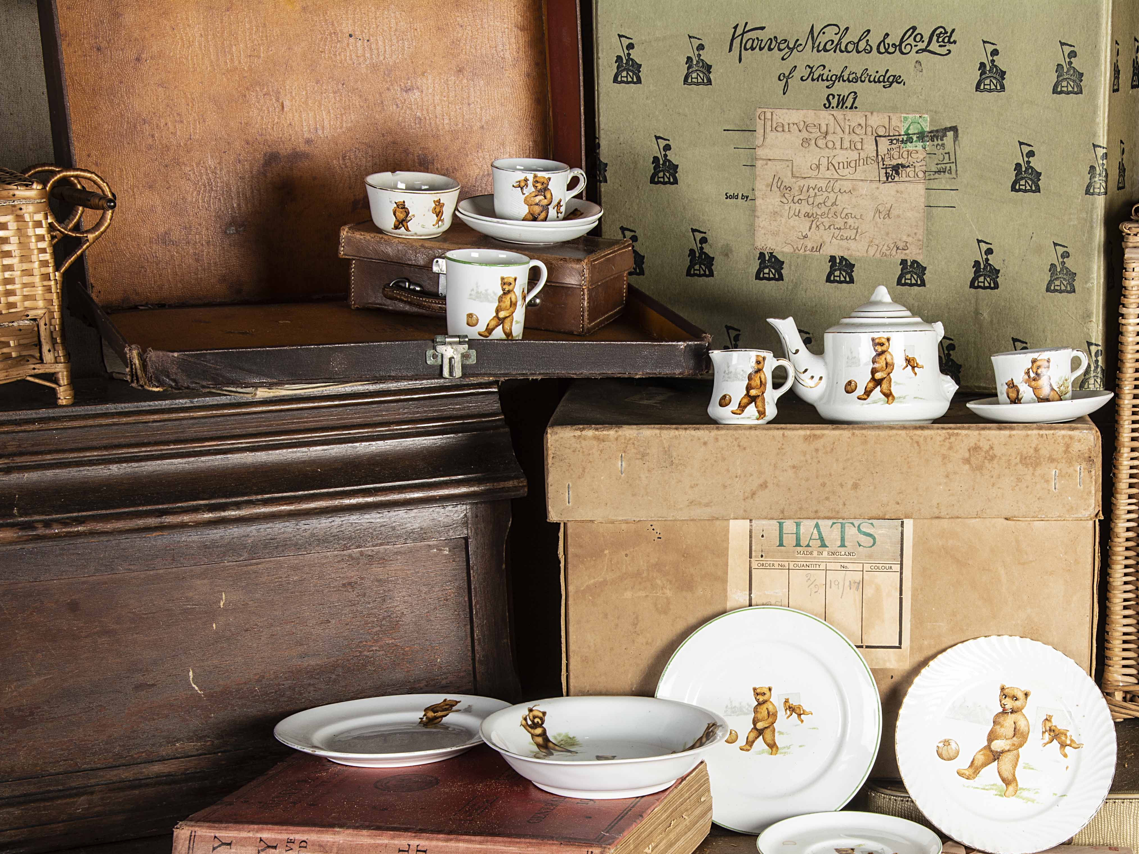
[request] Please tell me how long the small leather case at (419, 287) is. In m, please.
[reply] 0.2 m end to end.
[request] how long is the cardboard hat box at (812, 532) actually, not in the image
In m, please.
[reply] I make the cardboard hat box at (812, 532) about 0.3 m.
